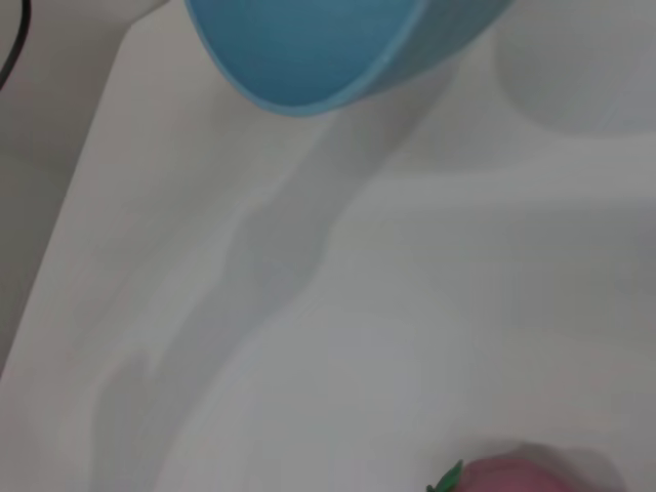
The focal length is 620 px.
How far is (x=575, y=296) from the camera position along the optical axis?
0.237 m

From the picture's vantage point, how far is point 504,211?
0.268 metres

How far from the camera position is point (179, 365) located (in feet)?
1.311

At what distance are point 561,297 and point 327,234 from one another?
0.451 ft

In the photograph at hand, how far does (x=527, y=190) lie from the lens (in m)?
0.264

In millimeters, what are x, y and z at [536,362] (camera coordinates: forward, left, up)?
(238, -77, -44)

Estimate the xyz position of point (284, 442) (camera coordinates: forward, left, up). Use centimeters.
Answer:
(31.5, 2.6, -9.9)

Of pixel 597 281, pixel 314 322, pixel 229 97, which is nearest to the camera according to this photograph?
pixel 597 281

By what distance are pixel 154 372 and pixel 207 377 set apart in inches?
2.35

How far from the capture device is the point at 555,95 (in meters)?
0.268

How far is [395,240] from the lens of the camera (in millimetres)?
306

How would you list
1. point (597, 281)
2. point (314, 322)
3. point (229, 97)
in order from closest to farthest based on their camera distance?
point (597, 281)
point (314, 322)
point (229, 97)

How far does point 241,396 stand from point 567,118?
221 mm

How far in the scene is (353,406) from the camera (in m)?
0.293

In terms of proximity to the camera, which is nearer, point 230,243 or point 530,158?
point 530,158

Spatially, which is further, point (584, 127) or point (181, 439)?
point (181, 439)

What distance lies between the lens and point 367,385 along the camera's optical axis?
29.1 cm

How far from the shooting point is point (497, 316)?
25.6cm

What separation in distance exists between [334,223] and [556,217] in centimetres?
12.4

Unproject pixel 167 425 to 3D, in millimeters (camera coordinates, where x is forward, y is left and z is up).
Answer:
(389, 104, -111)

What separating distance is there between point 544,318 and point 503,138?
0.085 meters

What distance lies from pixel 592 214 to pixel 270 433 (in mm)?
192
